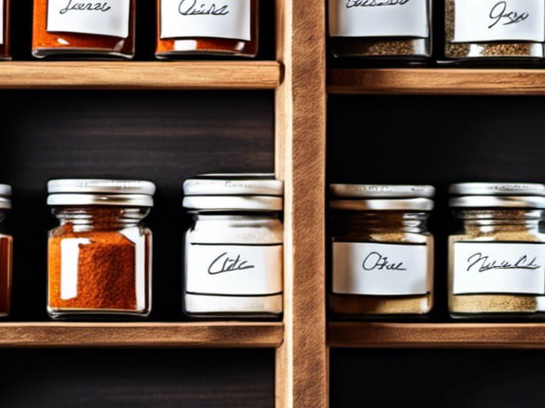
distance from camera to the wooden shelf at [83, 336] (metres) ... 0.94
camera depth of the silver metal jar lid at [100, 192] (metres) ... 0.96
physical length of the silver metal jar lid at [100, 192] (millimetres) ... 60
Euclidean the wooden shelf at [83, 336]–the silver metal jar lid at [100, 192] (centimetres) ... 8
